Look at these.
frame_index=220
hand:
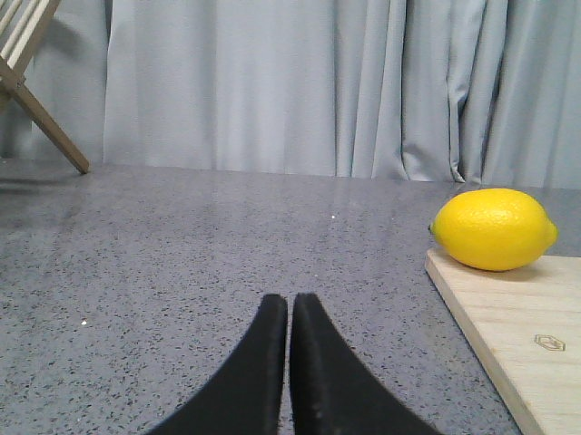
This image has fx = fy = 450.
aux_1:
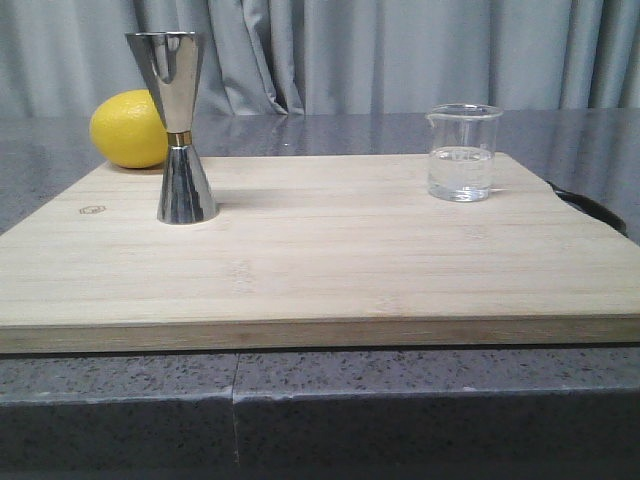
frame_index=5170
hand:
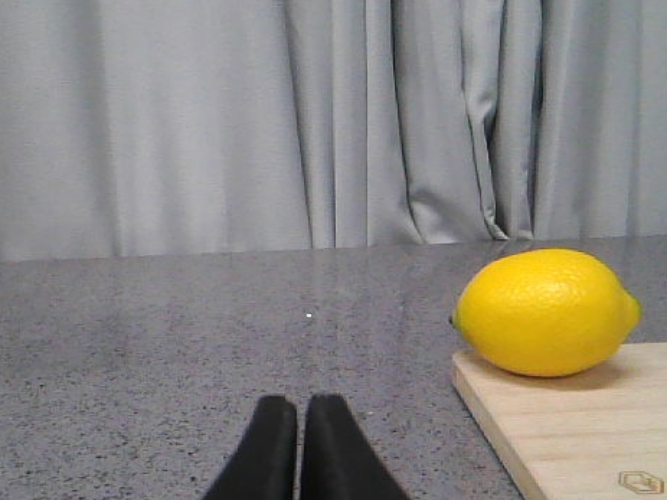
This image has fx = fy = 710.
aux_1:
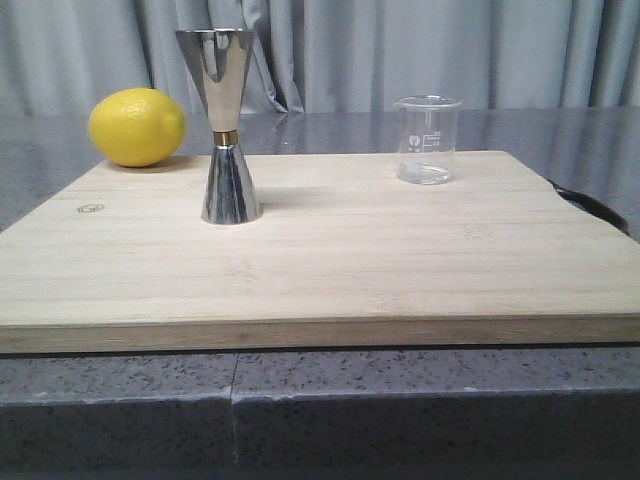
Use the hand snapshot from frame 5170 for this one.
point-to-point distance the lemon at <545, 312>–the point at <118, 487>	21.9 cm
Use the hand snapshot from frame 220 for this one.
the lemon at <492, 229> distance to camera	34.0 cm
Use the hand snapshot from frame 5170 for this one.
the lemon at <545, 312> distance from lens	35.6 cm
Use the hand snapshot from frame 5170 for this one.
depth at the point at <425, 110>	70.8 cm
